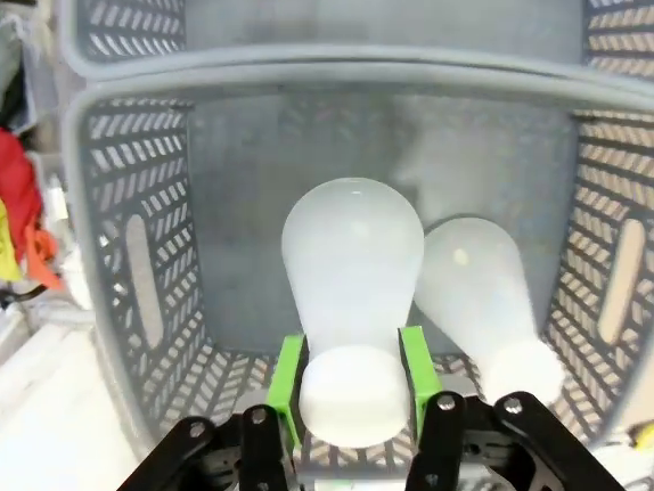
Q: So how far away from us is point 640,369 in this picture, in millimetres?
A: ~187 millimetres
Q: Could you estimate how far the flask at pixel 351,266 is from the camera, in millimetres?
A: ~178 millimetres
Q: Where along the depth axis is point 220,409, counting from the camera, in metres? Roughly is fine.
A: ~0.27 metres
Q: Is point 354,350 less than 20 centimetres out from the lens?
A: yes
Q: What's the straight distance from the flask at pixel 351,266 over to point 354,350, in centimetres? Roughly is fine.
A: ~5 centimetres
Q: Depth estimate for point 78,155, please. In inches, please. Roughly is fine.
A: ~6 inches
